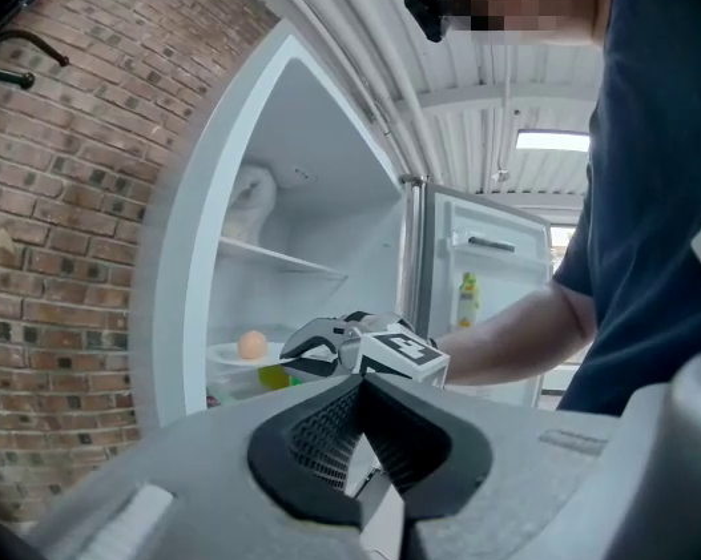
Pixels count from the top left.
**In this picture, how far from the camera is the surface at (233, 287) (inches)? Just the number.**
21.6

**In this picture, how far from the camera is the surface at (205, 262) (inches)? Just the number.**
5.2

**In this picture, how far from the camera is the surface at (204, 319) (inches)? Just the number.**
5.2

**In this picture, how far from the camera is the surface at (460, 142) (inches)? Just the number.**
76.2

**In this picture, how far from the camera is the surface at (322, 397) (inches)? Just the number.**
3.3

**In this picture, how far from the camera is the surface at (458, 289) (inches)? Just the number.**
16.9

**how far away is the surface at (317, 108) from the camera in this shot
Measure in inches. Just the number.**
10.1

